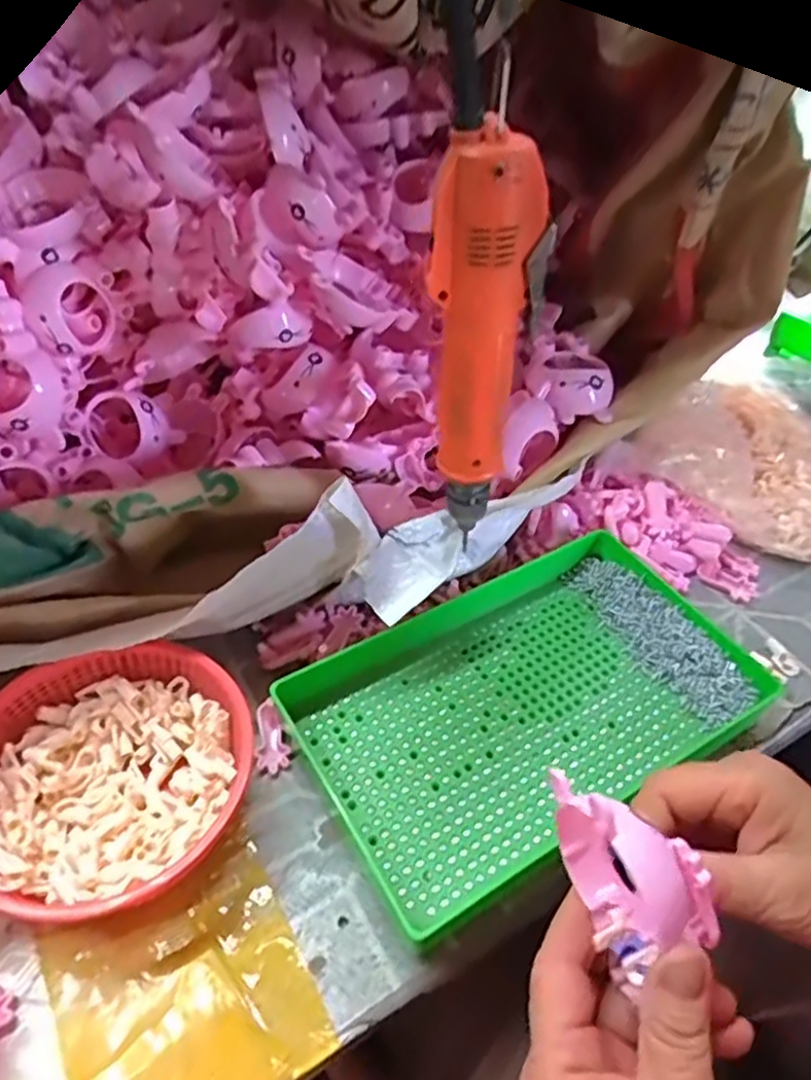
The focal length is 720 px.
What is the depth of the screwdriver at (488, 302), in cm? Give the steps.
Edge pixels: (488, 113), (464, 543)
Actual size across the view ≈ 19.9 cm
Size in pixels = √((488 - 464)² + (543 - 113)²) = 431 px
Depth = focal length × actual size / size in pixels = 720 × 19.9 / 431 = 33.2 cm
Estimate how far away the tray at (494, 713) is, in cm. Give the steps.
Edge pixels: (380, 893), (771, 670)
Actual size across the view ≈ 25.3 cm
Size in pixels = √((771 - 380)² + (893 - 670)²) = 450 px
Depth = focal length × actual size / size in pixels = 720 × 25.3 / 450 = 40.5 cm
